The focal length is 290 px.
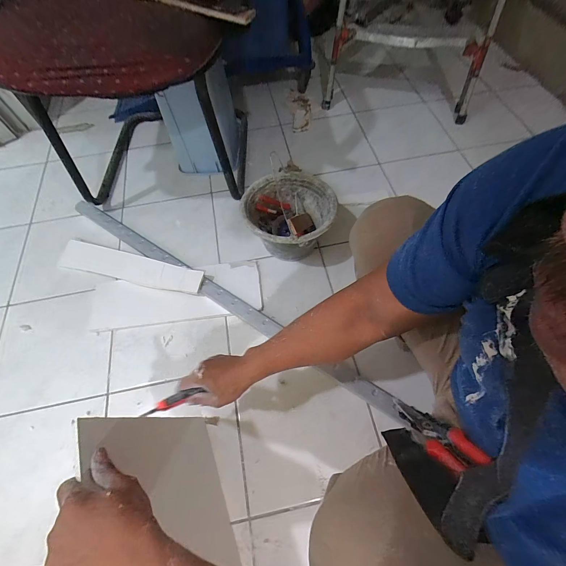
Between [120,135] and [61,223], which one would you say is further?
[120,135]

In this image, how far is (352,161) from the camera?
3.413 ft

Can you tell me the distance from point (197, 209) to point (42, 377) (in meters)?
0.611

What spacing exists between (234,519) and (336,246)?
0.696 metres

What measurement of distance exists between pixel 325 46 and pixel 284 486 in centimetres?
180.4

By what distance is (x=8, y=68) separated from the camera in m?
0.542

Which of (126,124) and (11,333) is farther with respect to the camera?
(126,124)

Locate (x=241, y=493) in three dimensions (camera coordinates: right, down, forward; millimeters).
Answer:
(-86, 434, 592)

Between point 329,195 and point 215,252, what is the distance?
361 millimetres

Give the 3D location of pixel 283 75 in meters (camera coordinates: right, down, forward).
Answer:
(0.004, -0.879, 1.217)

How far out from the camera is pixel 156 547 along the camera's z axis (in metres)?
0.274

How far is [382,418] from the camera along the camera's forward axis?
627 mm

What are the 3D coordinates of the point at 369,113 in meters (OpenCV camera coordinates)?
(0.340, -0.664, 1.129)

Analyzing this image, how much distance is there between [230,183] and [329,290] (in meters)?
0.428

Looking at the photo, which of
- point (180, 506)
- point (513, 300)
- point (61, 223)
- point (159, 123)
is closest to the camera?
point (513, 300)

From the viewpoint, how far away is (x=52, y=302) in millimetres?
796

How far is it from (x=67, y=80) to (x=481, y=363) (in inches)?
32.04

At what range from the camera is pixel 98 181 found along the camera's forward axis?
973mm

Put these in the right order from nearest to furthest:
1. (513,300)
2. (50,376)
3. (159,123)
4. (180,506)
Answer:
1. (513,300)
2. (180,506)
3. (50,376)
4. (159,123)

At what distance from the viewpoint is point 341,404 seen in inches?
25.79

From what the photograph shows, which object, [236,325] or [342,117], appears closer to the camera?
[236,325]

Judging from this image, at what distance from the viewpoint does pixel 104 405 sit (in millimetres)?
673

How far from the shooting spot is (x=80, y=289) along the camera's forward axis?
81.1cm
